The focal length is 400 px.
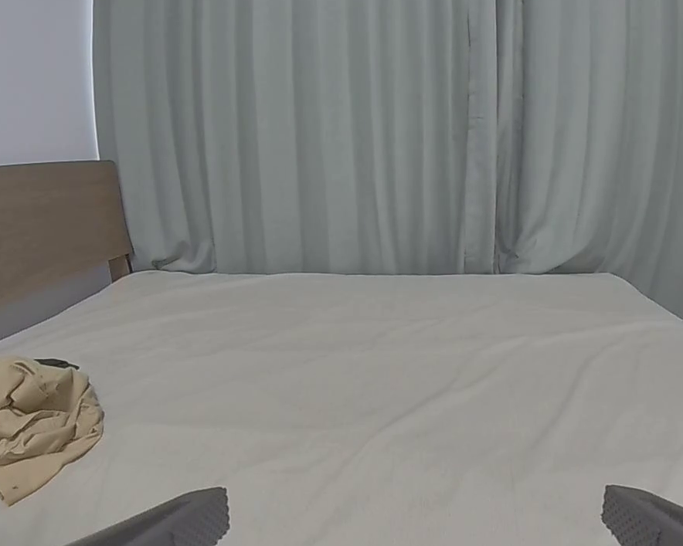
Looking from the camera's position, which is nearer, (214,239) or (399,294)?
(399,294)

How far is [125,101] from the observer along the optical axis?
1469 millimetres

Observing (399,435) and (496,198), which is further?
(496,198)

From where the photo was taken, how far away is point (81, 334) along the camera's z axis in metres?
1.012

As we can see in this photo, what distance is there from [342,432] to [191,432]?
0.240 m

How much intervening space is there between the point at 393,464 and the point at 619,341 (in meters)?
0.640

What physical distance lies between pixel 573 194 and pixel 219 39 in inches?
55.86

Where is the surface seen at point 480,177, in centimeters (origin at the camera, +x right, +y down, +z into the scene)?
(47.3, -33.6, 130.6)

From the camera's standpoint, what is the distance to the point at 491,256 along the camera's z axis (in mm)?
1385

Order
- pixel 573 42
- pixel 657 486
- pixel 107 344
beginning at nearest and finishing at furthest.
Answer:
pixel 657 486 < pixel 107 344 < pixel 573 42

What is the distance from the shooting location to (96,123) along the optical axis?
1523mm

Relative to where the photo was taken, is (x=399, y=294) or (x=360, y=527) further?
(x=399, y=294)

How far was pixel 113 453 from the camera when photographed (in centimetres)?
55.2

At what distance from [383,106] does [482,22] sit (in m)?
0.444

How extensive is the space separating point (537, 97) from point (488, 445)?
119.3 centimetres

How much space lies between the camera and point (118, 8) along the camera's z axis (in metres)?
1.367

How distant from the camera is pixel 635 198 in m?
1.188

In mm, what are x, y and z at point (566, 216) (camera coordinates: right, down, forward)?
(793, -210, 1272)

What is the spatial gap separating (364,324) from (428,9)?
1.088m

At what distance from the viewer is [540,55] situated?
115.9cm

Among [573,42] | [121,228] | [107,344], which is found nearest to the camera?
[107,344]

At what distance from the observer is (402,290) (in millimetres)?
1253

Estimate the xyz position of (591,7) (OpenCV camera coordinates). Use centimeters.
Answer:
(82.3, -94.6, 106.5)
